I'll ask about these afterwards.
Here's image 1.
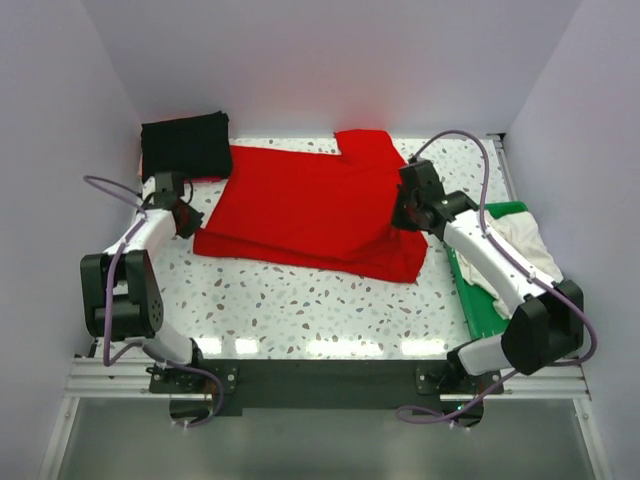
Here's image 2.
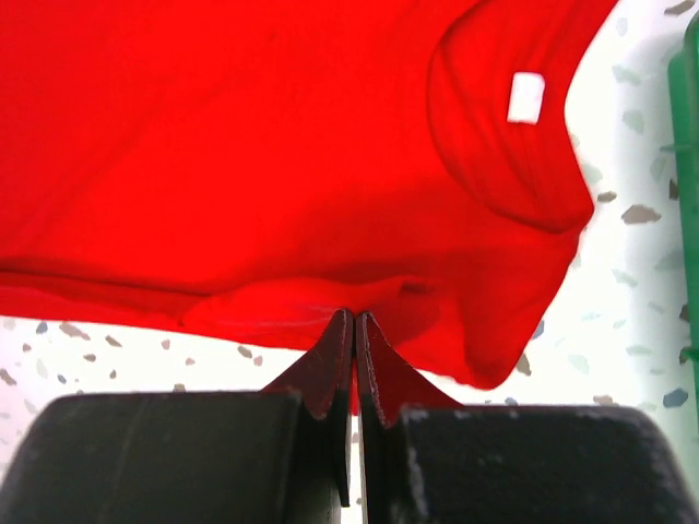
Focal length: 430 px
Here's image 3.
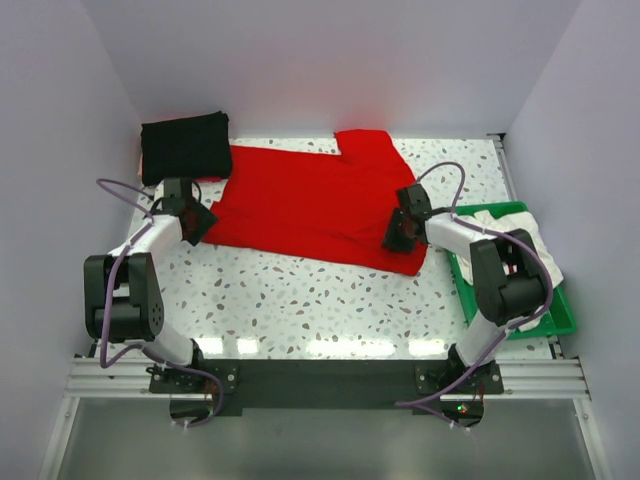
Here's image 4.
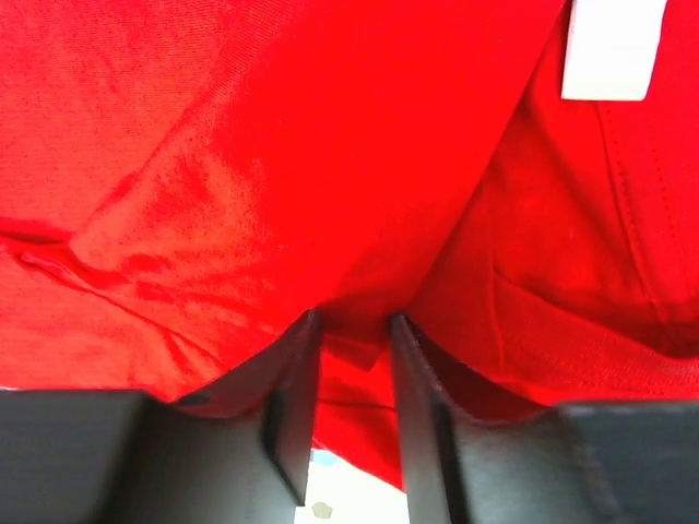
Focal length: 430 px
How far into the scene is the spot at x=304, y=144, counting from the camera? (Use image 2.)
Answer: 28.3 centimetres.
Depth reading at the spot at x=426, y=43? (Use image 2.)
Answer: 25.6 centimetres.
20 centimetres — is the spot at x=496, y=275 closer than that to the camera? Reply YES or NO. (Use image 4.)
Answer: YES.
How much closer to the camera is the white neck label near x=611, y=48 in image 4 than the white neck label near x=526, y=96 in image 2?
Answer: 15.3 centimetres.
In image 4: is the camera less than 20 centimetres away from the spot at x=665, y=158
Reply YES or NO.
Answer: YES.
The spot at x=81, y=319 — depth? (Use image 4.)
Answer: 20.1 centimetres.
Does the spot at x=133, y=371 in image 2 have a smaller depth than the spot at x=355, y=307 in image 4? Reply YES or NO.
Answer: NO.
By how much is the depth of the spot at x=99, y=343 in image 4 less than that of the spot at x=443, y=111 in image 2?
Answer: 5.7 centimetres.
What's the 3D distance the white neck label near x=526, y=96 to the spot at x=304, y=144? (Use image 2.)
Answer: 13.8 centimetres.
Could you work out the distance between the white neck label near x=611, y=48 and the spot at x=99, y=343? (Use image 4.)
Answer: 22.8 centimetres.
